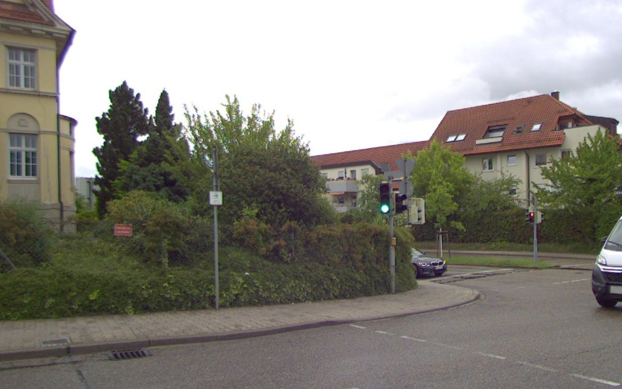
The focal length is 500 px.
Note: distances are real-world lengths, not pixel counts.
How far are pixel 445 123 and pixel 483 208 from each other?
15.8 metres

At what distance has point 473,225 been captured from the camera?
42.1 meters

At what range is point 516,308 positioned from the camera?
10387 mm

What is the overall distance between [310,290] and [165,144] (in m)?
10.8

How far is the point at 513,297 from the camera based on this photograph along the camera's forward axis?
1253 cm

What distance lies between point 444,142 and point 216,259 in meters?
44.4

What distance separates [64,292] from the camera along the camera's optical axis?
850cm

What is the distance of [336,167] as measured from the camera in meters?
60.2

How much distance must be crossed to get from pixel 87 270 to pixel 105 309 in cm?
71

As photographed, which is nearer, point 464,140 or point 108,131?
point 108,131

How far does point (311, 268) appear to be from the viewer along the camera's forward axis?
1159cm

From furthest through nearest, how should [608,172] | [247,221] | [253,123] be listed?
[608,172] → [253,123] → [247,221]

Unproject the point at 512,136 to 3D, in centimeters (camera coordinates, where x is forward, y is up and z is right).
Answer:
(4669, 516, 1882)

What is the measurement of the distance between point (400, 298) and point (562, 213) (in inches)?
1144

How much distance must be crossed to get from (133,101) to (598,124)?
125 ft

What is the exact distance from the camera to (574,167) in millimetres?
34318

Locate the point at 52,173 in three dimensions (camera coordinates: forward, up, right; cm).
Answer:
(2088, 80, -1044)

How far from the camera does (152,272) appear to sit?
9.38m

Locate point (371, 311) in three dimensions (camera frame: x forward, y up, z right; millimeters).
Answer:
(9863, -2238, 1193)

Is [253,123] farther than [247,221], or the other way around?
[253,123]

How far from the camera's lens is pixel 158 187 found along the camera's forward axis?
61.0 ft

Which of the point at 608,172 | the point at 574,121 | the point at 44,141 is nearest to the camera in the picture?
the point at 44,141

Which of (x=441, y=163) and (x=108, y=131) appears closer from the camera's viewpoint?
(x=108, y=131)
